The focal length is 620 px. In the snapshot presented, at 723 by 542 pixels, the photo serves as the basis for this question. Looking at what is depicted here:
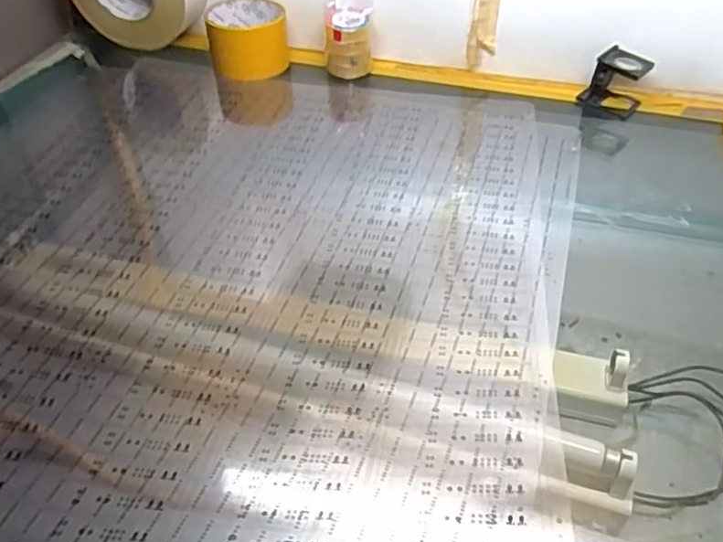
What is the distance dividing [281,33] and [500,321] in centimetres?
42.3

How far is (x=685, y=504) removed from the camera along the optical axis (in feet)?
1.668

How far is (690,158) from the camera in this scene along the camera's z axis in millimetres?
737

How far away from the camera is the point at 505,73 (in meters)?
0.682

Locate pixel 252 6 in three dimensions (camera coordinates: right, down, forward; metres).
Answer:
(-0.120, -0.296, 0.708)

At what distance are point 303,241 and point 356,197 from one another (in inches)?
2.70

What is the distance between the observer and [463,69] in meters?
0.686

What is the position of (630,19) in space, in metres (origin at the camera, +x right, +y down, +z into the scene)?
(0.271, -0.252, 0.622)

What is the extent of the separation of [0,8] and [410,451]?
2.942 ft

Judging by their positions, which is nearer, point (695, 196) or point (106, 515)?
point (106, 515)

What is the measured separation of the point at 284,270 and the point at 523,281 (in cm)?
17.5

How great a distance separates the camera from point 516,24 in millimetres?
651

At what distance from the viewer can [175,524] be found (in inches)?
12.47

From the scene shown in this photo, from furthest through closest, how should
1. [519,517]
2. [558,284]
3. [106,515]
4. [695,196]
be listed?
[695,196] > [558,284] > [106,515] > [519,517]

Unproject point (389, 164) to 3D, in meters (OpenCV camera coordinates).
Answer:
(0.026, -0.096, 0.561)

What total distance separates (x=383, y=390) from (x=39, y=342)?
8.94 inches

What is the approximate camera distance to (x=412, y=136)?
597mm

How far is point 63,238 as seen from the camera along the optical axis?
0.487 metres

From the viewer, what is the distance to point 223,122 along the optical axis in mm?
622

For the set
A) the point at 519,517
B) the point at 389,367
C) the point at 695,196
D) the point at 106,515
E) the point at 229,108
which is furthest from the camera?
the point at 695,196

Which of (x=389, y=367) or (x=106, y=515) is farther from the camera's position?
(x=389, y=367)

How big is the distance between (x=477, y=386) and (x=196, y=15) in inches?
22.43

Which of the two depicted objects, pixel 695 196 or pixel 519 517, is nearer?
pixel 519 517
